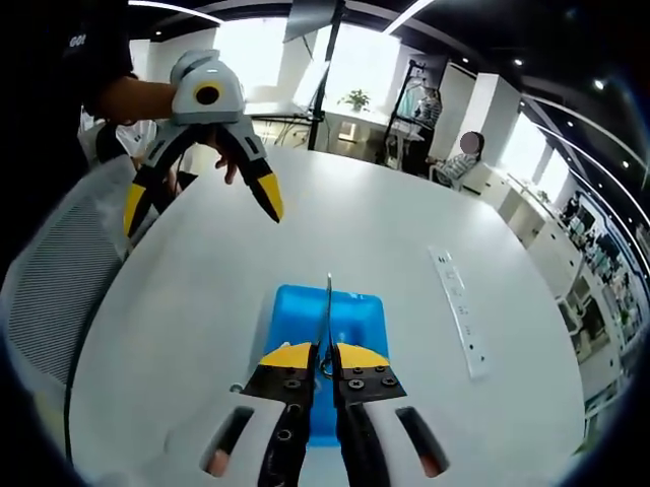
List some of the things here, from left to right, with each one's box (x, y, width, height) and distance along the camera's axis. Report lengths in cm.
blue plastic tray: [264, 285, 125, 161], 26.6 cm
white desk: [316, 105, 106, 63], 187.5 cm
green potted plant: [343, 89, 27, 23], 251.8 cm
white power strip: [429, 247, 60, 132], 25.7 cm
white cabinet: [462, 163, 32, 32], 282.3 cm
white cabinet: [480, 171, 42, 51], 227.3 cm

